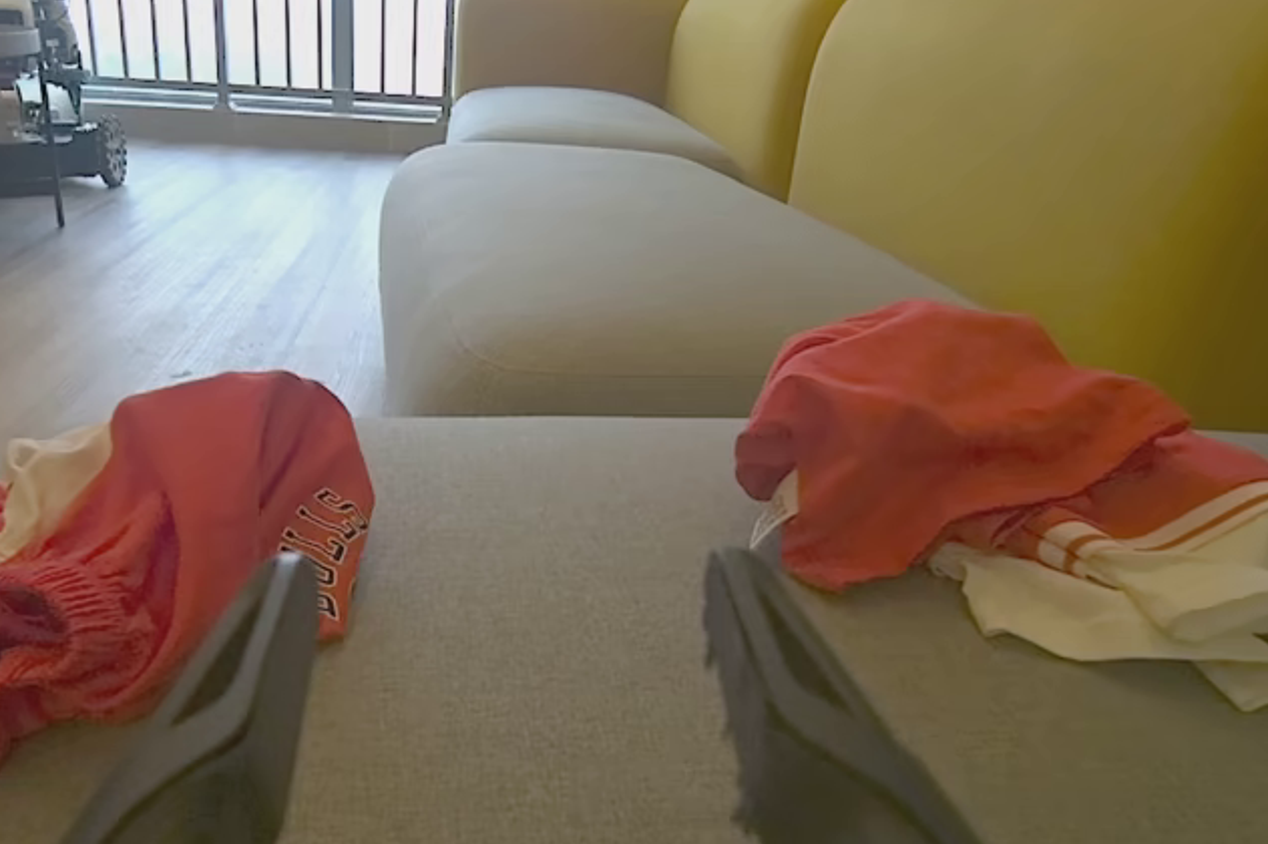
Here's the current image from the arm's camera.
the red garment at (x=937, y=420), width
[inches] Digits only.

6.0

Distance from camera: which is greater, the red garment at (x=937, y=420) or the yellow cushion at (x=750, y=29)?

yellow cushion

Can you tell how far the yellow backrest at (x=1258, y=159) is from the camera in inches? Digits only.

28.8

